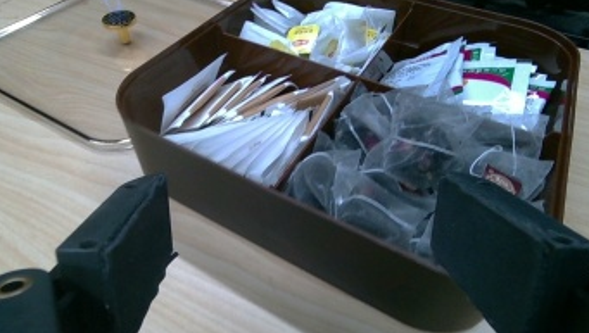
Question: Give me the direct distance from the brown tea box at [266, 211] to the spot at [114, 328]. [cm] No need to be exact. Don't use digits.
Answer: thirteen centimetres

